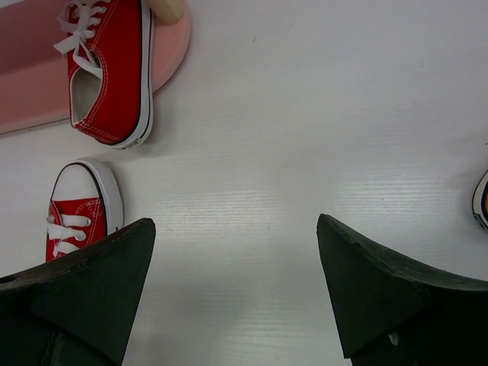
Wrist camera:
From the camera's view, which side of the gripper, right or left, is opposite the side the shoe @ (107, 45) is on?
right
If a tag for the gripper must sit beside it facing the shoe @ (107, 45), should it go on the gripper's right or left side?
left
